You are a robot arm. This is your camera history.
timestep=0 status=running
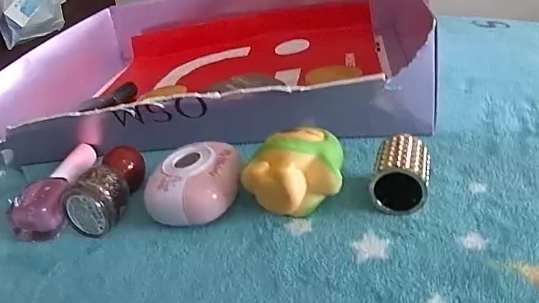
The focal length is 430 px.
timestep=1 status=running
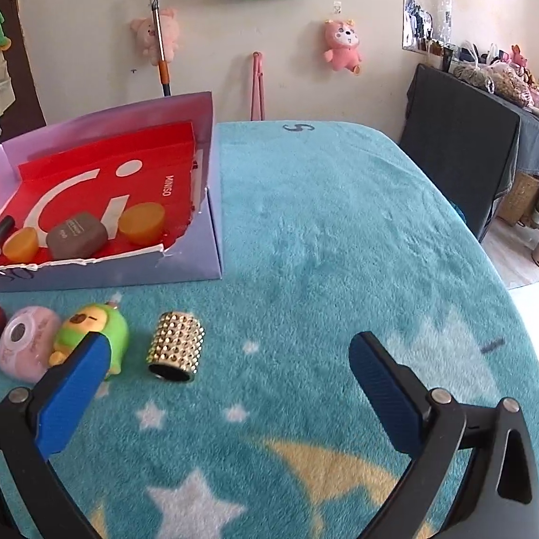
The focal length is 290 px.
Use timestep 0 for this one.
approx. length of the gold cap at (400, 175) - 3.6 cm
